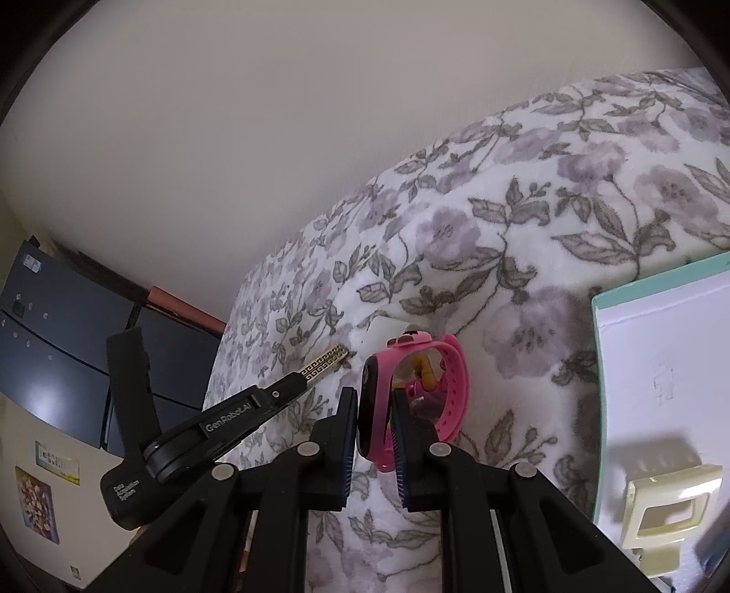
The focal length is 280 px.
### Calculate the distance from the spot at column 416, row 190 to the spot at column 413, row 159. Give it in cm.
Just about 7.5cm.

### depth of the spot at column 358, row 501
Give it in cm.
19.7cm from the camera.

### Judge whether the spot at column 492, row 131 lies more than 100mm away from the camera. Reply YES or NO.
YES.

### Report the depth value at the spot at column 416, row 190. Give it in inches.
I'd estimate 12.2in.

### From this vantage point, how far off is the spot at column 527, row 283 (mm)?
About 170mm from the camera.

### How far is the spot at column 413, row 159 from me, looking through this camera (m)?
Close to 0.341m.

